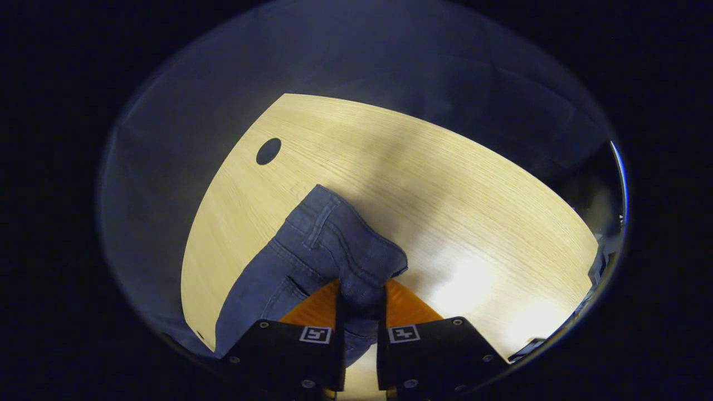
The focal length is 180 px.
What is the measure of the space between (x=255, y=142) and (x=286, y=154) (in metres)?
0.12

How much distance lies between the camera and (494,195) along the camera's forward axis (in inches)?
5.85

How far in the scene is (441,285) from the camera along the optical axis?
13.9 centimetres

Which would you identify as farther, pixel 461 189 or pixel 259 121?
pixel 259 121

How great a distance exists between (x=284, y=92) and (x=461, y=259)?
51.0 centimetres

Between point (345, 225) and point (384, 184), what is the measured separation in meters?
0.07

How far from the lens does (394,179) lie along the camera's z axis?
0.19 metres

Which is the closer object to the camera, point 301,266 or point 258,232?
point 301,266

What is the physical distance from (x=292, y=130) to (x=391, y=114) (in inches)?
6.65

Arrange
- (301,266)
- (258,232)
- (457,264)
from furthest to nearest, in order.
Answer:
(258,232) → (301,266) → (457,264)

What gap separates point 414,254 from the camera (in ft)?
0.52

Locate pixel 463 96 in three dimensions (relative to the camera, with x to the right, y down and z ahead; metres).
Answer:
(0.341, -0.395, 0.393)

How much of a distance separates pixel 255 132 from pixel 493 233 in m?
0.45

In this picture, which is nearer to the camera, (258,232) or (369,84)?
(258,232)

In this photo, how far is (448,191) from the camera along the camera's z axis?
0.17 metres

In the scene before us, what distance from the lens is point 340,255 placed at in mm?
167

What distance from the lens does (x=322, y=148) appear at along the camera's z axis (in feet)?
0.77

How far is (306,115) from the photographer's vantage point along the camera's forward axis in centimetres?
27.5

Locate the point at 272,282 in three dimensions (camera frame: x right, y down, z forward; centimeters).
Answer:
(-10.4, 10.8, 18.1)

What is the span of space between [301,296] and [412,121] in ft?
0.91

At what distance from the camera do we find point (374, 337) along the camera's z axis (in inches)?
4.83

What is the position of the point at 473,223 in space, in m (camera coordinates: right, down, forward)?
(0.114, 0.020, 0.148)

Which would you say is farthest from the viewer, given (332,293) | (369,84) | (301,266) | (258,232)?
(369,84)
